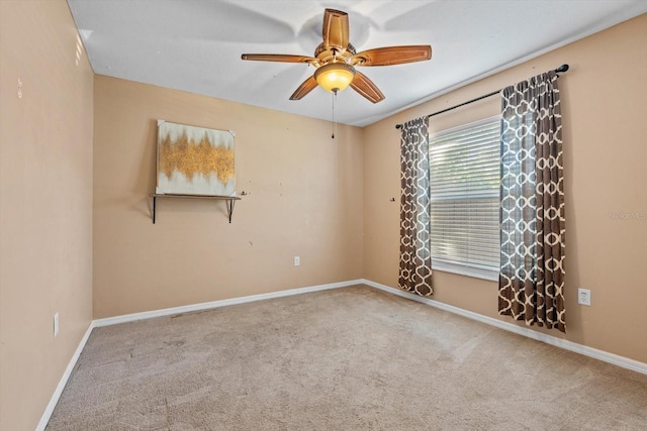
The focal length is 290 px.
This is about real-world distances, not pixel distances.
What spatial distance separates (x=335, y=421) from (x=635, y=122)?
2.77 meters

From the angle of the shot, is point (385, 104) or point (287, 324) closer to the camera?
point (287, 324)

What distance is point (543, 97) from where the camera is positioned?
244 cm

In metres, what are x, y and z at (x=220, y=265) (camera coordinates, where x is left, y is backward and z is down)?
(1.22, -3.47, 0.60)

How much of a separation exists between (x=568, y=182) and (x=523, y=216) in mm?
410

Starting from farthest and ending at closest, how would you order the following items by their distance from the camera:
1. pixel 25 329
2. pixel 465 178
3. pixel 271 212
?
pixel 271 212
pixel 465 178
pixel 25 329

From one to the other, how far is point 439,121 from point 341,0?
6.48 feet

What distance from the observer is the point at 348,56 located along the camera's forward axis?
6.88 ft

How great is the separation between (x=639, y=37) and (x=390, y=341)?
9.37 feet

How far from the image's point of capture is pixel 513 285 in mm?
2625

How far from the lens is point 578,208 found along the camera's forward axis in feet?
7.51

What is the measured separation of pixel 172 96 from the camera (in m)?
3.22

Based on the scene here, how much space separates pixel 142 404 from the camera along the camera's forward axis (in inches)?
65.5

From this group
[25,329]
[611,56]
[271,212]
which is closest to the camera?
[25,329]

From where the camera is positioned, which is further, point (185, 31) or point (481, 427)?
point (185, 31)

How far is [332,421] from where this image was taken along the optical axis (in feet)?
4.99

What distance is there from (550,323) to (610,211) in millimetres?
963

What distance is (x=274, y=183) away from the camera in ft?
12.7

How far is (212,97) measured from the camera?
136 inches

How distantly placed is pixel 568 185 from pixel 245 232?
128 inches

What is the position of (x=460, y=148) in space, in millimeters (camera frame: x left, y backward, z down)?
(-1504, -3205, -733)

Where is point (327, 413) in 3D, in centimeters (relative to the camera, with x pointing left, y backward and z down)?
(-2, -158, 108)
